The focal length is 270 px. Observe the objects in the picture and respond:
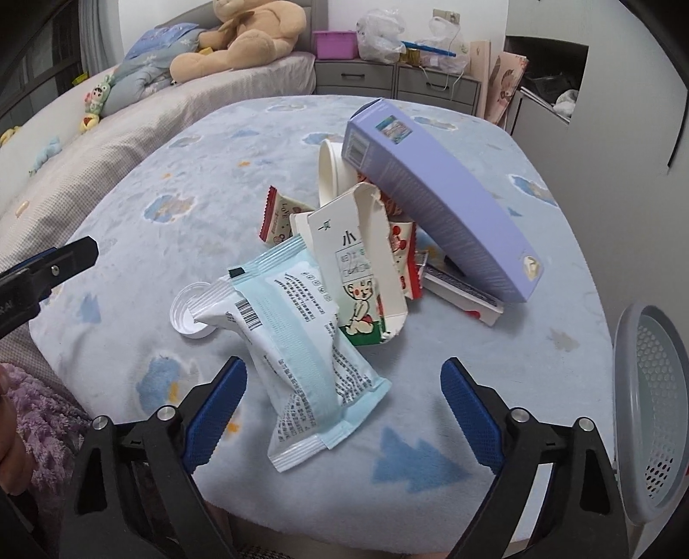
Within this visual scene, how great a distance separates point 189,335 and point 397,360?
135 millimetres

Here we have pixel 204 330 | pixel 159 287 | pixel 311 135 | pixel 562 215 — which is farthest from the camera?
pixel 311 135

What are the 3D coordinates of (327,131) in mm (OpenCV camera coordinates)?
(-26, -236, 349)

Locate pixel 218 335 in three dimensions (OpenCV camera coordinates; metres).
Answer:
(-0.084, 0.032, 0.159)

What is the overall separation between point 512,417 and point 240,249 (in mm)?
210

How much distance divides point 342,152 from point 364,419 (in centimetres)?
16.4

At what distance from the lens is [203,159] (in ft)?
1.041

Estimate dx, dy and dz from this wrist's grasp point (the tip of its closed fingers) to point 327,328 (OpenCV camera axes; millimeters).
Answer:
(-10, -17, -6)

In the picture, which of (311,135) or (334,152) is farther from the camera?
(311,135)

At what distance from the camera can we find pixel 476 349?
0.153m

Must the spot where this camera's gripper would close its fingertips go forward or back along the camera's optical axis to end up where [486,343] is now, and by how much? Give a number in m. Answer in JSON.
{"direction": "forward", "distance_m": 0.025}

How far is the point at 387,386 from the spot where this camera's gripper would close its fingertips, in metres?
0.026

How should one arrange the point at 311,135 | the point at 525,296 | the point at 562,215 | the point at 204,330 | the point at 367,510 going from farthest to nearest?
1. the point at 311,135
2. the point at 562,215
3. the point at 204,330
4. the point at 525,296
5. the point at 367,510

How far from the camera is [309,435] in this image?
117mm

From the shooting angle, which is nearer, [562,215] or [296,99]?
[562,215]

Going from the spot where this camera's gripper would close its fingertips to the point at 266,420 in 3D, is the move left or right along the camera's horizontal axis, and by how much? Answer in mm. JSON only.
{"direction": "left", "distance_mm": 45}

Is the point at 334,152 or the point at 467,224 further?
the point at 334,152

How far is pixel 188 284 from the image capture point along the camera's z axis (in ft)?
0.602

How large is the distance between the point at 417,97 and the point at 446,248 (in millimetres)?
1489

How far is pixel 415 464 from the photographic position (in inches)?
4.50

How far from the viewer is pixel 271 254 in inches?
5.65

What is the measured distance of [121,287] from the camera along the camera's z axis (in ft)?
0.599

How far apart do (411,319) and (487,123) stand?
0.542 metres

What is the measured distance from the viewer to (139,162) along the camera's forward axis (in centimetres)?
40.0

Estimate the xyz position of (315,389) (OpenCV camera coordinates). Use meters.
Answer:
(-0.013, 0.045, 0.110)

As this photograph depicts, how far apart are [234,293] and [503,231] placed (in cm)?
15.2

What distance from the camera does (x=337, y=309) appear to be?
0.433 ft
